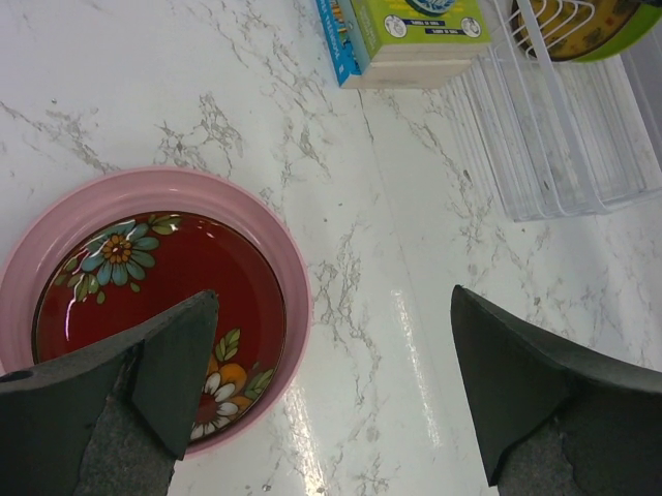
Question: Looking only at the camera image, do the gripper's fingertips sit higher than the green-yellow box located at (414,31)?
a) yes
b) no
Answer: b)

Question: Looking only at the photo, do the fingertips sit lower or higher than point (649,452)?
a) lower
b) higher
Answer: b)

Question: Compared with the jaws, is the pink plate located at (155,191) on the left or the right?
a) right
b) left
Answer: b)

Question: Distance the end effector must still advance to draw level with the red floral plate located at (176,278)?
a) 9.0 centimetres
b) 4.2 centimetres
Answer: a)

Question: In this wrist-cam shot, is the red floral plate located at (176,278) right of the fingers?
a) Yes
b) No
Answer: b)

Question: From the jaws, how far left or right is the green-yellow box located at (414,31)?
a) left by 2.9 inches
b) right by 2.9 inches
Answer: b)

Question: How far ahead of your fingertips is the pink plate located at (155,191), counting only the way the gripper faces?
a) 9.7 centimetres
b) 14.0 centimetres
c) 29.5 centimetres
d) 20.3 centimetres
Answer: b)

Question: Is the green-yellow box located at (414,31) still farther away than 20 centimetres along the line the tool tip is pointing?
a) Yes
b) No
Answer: a)

